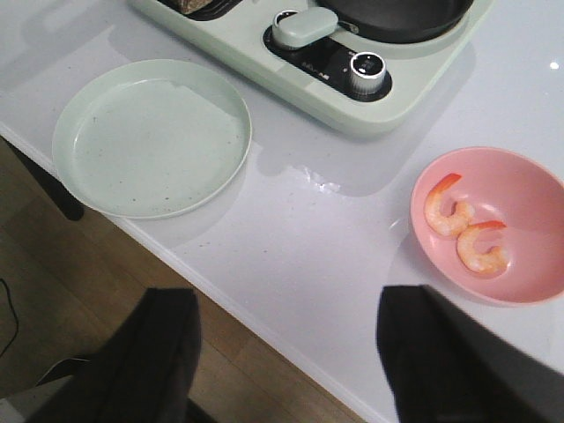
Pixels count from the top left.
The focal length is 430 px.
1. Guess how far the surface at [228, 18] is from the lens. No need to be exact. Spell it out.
Forty-four centimetres.
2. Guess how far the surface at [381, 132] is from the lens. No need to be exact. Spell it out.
Thirty-nine centimetres.
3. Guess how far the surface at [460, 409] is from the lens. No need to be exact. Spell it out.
Seven centimetres.
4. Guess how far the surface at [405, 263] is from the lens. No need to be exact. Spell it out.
Thirty-eight centimetres.
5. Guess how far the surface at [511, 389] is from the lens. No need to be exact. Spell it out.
Seven centimetres.
